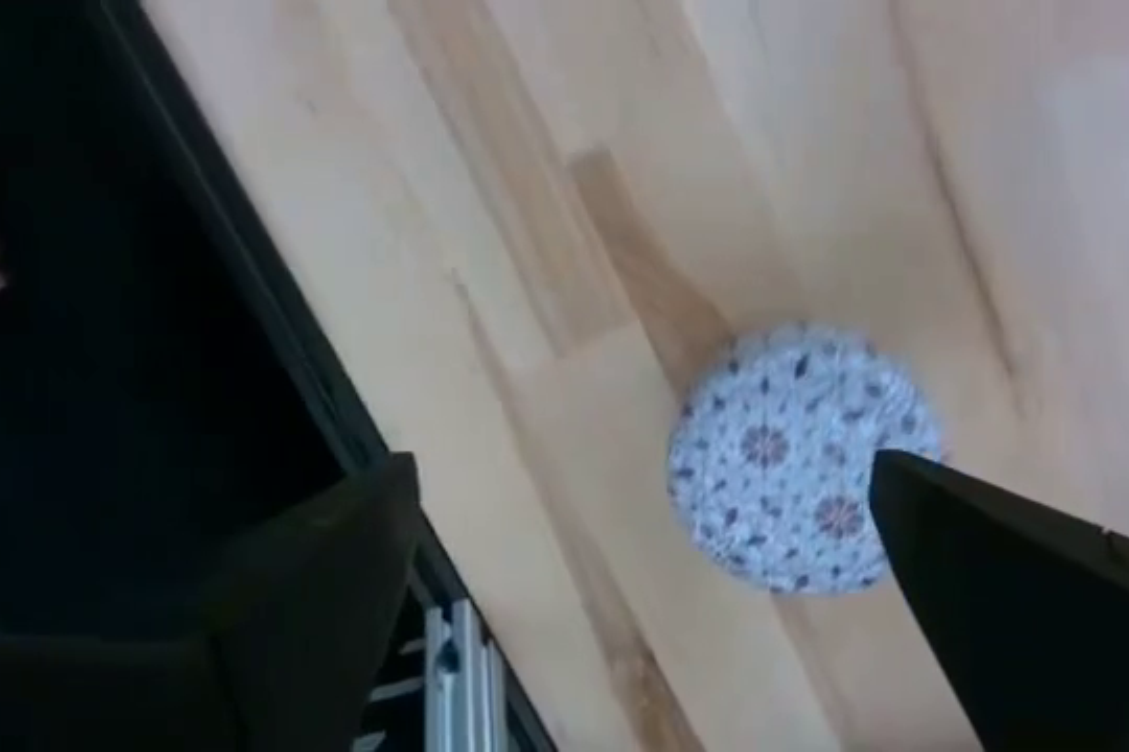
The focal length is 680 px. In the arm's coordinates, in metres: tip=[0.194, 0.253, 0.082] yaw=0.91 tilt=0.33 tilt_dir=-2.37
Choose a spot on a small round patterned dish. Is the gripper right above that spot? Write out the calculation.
Small round patterned dish: pixel (803, 400)
Spot straight below the gripper: (712, 396)
Offset right in the image ≈ 0.019 m
Offset up in the image ≈ 0.001 m
Image right, in the arm's axes = (cos(yaw), sin(yaw)) = (cos(0.91), sin(0.91)) = (0.614, 0.790)
Image up, in the arm's axes = (-sin(yaw), cos(yaw)) = (-0.790, 0.614)
Move = offset right × image right + offset up × image up = 0.019 × (0.614, 0.790) + 0.001 × (-0.790, 0.614) = (0.011, 0.016) m
Goal = tip + move = (0.194, 0.253) + (0.011, 0.016) = (0.205, 0.269) m
Distance to move = √(0.011² + 0.016²) = 0.019 m
Lined up (within 0.02 m)? 0.019 < 0.02, so yes
